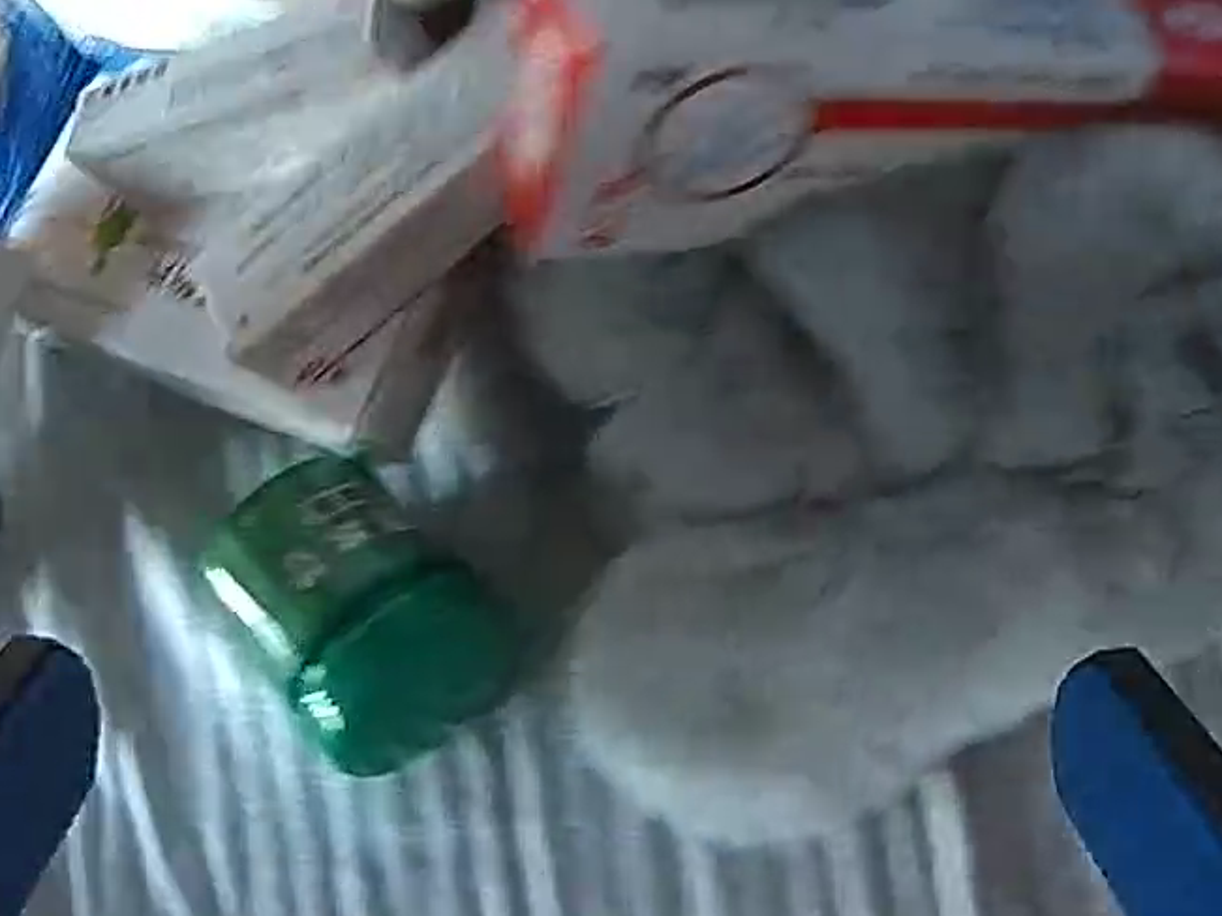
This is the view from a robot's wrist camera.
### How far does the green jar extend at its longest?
0.050 m

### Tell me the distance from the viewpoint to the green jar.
0.170 m

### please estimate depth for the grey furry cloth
0.152 m

